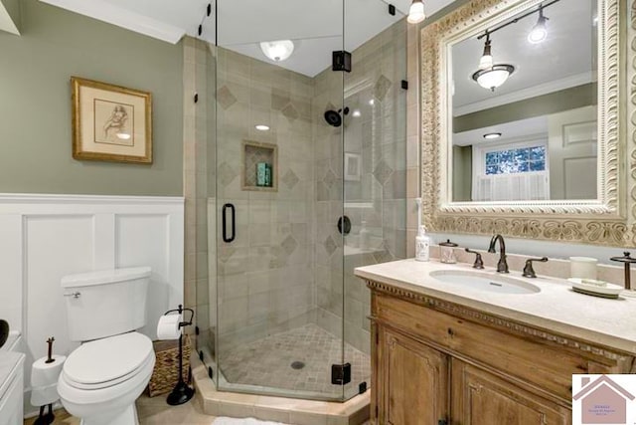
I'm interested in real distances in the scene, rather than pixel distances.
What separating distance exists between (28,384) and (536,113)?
10.1 ft

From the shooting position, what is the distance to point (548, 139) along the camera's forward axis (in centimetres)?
129

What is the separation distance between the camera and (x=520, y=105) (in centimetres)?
138

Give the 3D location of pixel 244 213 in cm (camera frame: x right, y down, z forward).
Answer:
(-61, 1, 235)

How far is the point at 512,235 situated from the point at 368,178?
1059 millimetres

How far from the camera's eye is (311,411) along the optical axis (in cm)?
158

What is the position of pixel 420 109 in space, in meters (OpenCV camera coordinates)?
(0.65, -0.65, 1.80)

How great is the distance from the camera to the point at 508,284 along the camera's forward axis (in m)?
1.26

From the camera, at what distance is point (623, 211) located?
3.54ft

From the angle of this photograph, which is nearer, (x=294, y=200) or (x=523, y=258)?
(x=523, y=258)

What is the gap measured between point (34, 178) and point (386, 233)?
2245 millimetres

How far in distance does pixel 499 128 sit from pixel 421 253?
77 cm

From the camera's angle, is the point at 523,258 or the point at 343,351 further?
the point at 343,351

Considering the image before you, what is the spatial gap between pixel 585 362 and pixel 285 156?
2209mm

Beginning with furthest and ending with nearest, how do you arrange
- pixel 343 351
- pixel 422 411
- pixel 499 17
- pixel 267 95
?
pixel 267 95 → pixel 343 351 → pixel 499 17 → pixel 422 411

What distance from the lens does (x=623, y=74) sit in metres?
1.08

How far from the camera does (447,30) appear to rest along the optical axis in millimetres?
1649

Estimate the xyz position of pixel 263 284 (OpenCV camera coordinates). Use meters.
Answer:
(-0.48, 0.63, 2.50)

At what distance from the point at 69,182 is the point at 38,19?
0.98 m

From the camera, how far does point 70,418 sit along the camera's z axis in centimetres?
164

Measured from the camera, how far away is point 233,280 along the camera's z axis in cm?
233

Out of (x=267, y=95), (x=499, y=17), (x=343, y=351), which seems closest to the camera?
(x=499, y=17)

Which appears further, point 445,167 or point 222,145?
point 222,145
